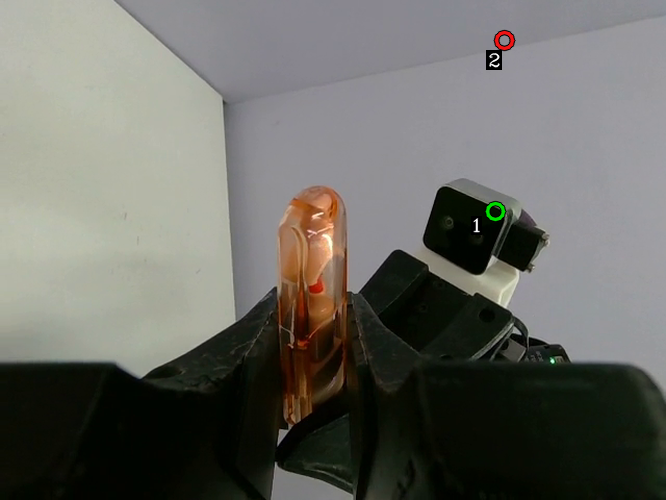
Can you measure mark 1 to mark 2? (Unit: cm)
67.0 cm.

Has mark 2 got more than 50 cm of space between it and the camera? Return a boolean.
True

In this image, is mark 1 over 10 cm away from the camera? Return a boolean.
True

